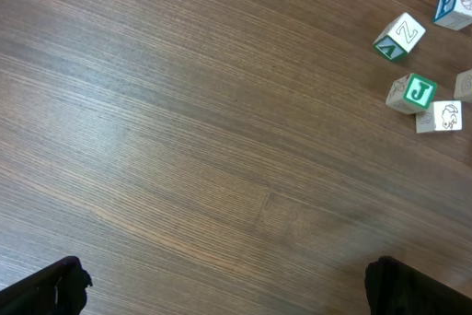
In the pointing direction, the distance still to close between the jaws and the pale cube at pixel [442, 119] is twenty-three centimetres.
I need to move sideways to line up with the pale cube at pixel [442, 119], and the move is twenty-two centimetres right.
